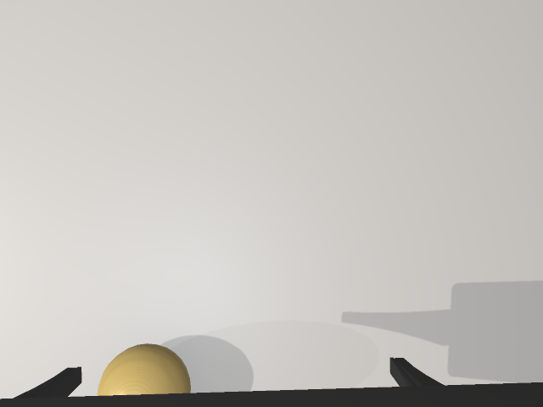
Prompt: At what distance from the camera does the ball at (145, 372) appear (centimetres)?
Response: 20.3 centimetres

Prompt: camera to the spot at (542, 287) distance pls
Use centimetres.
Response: 24.8 centimetres

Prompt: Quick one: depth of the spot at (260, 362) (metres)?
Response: 0.242 metres

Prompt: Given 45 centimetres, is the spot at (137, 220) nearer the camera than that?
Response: Yes

